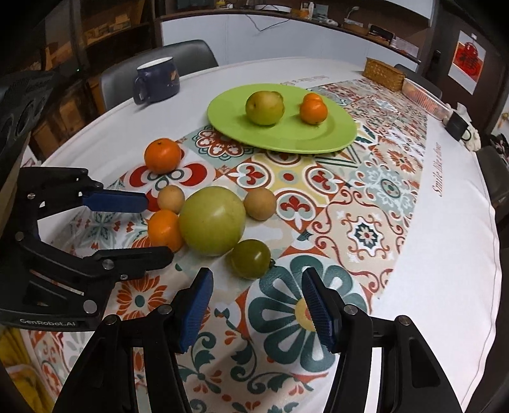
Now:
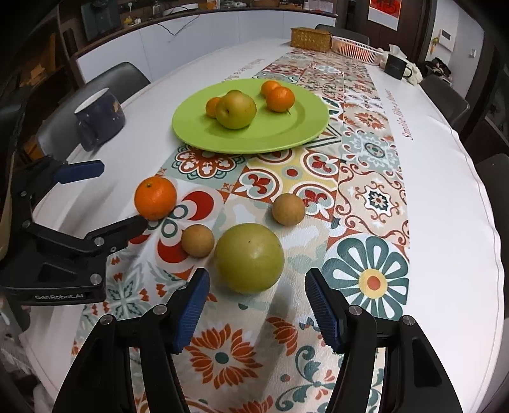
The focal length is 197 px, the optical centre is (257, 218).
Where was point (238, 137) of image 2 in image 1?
[256, 131]
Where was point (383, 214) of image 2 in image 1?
[365, 250]
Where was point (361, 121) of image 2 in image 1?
[391, 159]
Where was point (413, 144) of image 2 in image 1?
[439, 200]
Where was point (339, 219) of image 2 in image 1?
[310, 235]
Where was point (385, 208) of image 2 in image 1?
[370, 246]
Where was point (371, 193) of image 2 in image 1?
[362, 225]
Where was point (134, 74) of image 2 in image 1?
[205, 53]
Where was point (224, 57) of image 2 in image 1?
[294, 64]
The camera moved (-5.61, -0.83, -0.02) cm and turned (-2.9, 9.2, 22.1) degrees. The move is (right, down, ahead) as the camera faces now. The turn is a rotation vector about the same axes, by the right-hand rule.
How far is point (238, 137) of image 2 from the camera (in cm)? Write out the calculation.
Same point in image 1: (256, 131)
Lens distortion: too large to triangulate
Estimated depth ≈ 22.1 cm
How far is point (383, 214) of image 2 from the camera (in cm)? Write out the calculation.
Same point in image 1: (365, 250)
Lens distortion: too large to triangulate
Estimated depth ≈ 17.3 cm
